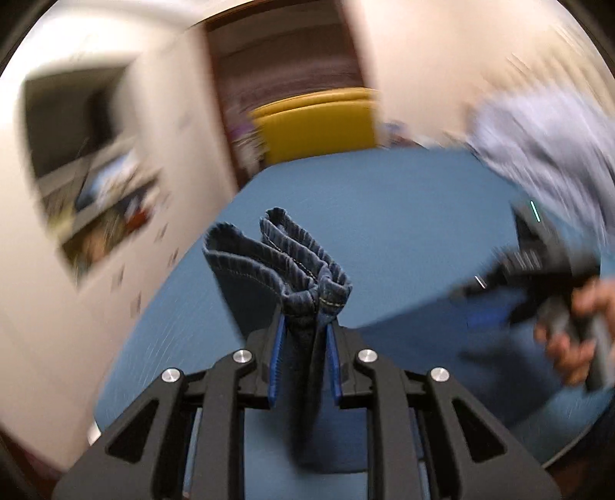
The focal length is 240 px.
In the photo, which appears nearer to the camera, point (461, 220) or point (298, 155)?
point (461, 220)

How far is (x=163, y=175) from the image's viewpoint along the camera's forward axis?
1529 mm

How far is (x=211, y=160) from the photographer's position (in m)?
2.150

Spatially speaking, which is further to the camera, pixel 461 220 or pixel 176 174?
pixel 176 174

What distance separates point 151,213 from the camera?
141.8 cm

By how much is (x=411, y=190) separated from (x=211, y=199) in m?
1.885

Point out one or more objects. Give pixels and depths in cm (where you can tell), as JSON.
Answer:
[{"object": "wall niche", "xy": [92, 173]}, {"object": "dark brown doorway", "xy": [285, 58], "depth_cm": 245.6}]

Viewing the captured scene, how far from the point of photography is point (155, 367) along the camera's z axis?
38.1cm

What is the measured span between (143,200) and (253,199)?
0.923 m

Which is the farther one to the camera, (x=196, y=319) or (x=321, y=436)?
(x=196, y=319)

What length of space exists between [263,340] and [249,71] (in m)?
3.729

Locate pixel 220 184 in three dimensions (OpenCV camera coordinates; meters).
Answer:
(-0.905, -0.720, 2.299)

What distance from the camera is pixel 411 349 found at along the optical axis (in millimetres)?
323

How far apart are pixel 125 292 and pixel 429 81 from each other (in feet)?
9.687

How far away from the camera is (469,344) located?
0.294 meters

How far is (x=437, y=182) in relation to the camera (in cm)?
85.9

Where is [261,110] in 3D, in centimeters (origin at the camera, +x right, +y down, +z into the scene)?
(-31.6, -97.8, 140.2)

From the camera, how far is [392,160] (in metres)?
1.227
